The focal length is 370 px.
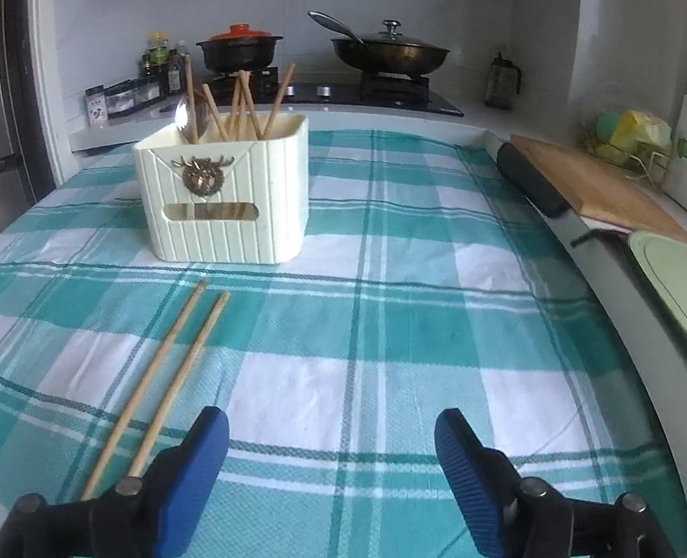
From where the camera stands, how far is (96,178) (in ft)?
1.938

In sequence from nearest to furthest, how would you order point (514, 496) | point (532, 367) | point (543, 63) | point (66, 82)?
1. point (514, 496)
2. point (532, 367)
3. point (66, 82)
4. point (543, 63)

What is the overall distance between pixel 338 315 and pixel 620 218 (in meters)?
0.356

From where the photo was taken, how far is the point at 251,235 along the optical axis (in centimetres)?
34.1

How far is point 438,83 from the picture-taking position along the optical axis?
1154 millimetres

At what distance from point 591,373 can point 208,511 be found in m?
0.302

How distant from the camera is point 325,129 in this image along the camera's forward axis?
2.446 feet

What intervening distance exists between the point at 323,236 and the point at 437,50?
73.6cm

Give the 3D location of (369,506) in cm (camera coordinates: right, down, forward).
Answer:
(1.5, 12.5, 17.7)

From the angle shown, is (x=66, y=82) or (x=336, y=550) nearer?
(x=336, y=550)

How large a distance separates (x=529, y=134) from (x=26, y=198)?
1.350 m

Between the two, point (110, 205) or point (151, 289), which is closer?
point (151, 289)

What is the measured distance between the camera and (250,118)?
1.277 ft

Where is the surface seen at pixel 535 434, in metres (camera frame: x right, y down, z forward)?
(0.132, 0.103, 0.213)

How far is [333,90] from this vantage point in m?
0.959

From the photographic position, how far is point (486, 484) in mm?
73

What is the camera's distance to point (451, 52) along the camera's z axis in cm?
108.2

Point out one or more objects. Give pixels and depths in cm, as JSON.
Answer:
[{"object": "wok", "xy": [391, 51], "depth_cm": 78.6}, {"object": "wooden board", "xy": [597, 184], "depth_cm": 42.9}, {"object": "metal spoon", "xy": [183, 118], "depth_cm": 37.3}, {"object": "cream ribbed utensil holder", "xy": [224, 202], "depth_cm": 32.0}, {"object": "teal checked tablecloth", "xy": [397, 317], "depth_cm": 30.7}, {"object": "red-lidded pot", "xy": [239, 48], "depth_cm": 83.9}]
